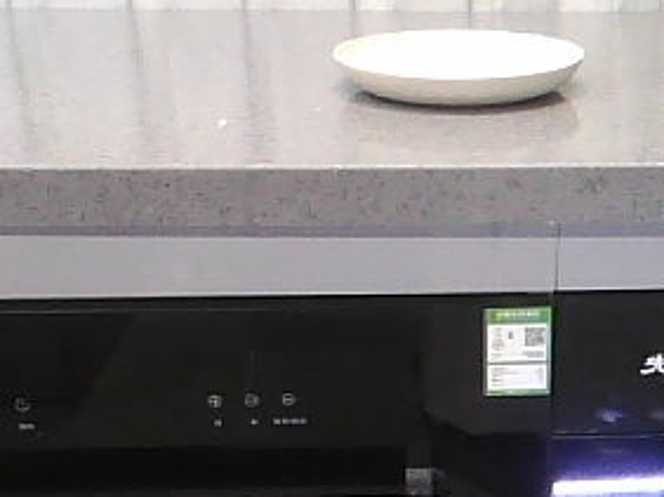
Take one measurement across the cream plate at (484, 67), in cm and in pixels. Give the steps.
Actual size ≈ 17.2 cm
Endpoints: (342, 67), (575, 67)
Size in pixels = 575 - 342 = 233 px
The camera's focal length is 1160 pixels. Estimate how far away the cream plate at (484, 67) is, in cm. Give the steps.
Distance from the camera = focal length * actual size / size in pixels = 1160 * 17.2 / 233 = 85.6 cm
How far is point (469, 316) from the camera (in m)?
0.772
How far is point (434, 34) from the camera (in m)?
0.992
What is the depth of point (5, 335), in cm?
75.7
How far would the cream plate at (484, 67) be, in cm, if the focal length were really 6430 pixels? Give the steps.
Distance from the camera = focal length * actual size / size in pixels = 6430 * 17.2 / 233 = 474.7 cm
